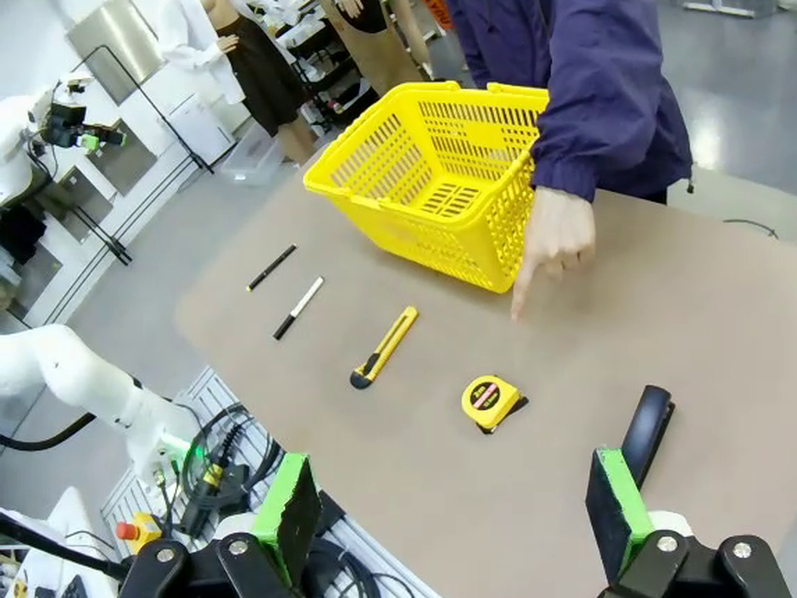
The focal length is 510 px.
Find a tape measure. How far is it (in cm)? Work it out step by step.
Position in the image: (491, 401)
Edges: (469, 417), (509, 383)
Size in pixels = √((509 - 469)² + (417 - 383)²) = 52 px
Physical size ≈ 6.3 cm
Depth = focal length · physical size / size in pixels = 510 · 6.3 / 52 = 61.8 cm
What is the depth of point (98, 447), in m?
2.401
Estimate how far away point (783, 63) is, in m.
2.054
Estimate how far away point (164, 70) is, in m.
3.420
